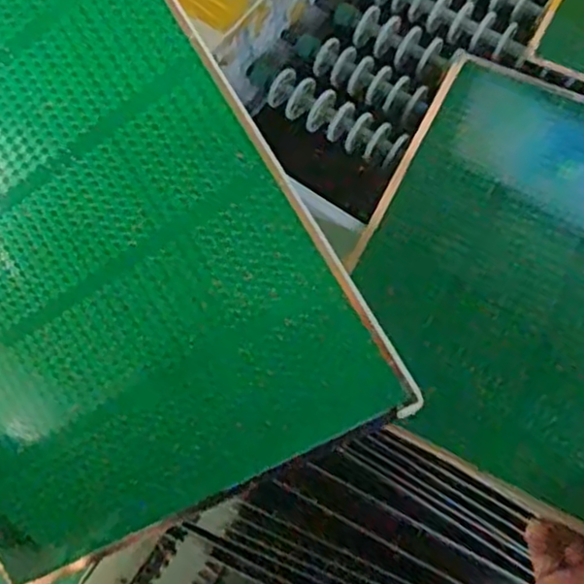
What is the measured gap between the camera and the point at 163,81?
39.6 centimetres

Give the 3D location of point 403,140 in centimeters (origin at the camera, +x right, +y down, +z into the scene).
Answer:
(9.8, -13.8, 60.7)

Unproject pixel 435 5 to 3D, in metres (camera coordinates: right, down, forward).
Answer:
(0.142, -0.288, 0.667)

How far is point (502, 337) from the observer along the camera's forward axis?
0.651 metres

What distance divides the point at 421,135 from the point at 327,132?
87mm

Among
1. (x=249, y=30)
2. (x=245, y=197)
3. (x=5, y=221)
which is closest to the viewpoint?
(x=245, y=197)

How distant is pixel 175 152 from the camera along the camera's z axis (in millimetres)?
404

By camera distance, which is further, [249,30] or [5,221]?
[249,30]

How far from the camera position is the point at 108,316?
445mm

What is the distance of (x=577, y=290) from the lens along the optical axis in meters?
0.625

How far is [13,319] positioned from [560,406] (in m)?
0.453

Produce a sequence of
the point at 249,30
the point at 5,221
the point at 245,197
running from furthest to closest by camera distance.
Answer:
the point at 249,30 → the point at 5,221 → the point at 245,197

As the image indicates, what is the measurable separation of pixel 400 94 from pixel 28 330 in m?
0.386

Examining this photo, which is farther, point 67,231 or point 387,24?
point 387,24

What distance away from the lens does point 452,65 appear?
624 millimetres

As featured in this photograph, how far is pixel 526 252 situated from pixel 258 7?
331 mm

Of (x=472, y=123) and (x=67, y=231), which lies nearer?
(x=67, y=231)

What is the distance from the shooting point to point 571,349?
62.1 cm

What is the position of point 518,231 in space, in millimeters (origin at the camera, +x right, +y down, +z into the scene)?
(208, -60, 646)

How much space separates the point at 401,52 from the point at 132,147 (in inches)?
13.44

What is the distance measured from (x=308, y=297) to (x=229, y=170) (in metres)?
0.089

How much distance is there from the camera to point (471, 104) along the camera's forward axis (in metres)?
0.633

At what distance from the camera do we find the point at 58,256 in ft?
1.451
